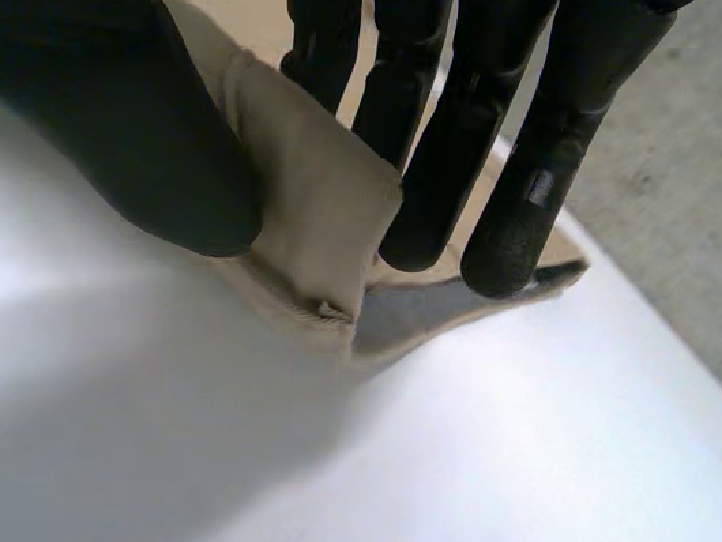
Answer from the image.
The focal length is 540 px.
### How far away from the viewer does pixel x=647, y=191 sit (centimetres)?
Around 56.2 centimetres.

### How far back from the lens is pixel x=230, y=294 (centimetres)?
Estimated at 20.6 centimetres.

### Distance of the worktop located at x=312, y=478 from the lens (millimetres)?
The camera is 174 millimetres from the worktop located at x=312, y=478.

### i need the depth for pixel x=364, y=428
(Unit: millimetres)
202 millimetres.

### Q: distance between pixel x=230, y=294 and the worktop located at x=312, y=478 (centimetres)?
It comes to 7.5 centimetres.

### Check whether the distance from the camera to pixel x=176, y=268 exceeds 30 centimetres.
No.

